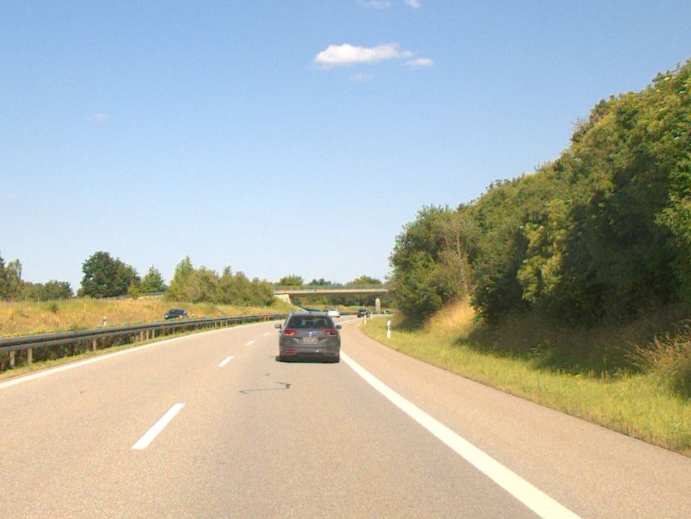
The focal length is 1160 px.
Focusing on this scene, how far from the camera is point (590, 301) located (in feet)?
116

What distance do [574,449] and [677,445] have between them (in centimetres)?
137

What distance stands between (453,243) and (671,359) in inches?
2019

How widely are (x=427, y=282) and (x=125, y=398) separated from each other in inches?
2248

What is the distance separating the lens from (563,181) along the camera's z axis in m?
39.8

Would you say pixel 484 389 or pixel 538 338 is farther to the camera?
pixel 538 338

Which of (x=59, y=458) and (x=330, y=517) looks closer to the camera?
(x=330, y=517)

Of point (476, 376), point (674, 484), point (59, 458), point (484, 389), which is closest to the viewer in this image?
point (674, 484)

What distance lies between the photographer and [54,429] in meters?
13.9

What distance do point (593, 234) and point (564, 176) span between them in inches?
317

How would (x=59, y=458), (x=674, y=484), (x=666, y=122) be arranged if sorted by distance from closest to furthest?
(x=674, y=484) → (x=59, y=458) → (x=666, y=122)

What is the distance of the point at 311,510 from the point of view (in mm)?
8762

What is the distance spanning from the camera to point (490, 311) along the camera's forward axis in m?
48.0

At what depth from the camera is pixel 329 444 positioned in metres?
13.1

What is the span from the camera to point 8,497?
29.4 ft

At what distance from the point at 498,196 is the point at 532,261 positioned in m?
42.5

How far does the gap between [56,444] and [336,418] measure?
472cm

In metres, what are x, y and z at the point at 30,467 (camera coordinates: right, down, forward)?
(-2.94, 1.84, 10.60)

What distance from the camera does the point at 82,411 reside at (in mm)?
16233

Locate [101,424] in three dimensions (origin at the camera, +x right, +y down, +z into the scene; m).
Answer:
(-3.09, 1.99, 14.46)

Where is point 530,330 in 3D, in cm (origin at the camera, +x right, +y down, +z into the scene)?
(680, 252, 4293)

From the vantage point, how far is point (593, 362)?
29121 millimetres

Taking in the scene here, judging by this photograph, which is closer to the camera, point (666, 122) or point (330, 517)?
point (330, 517)
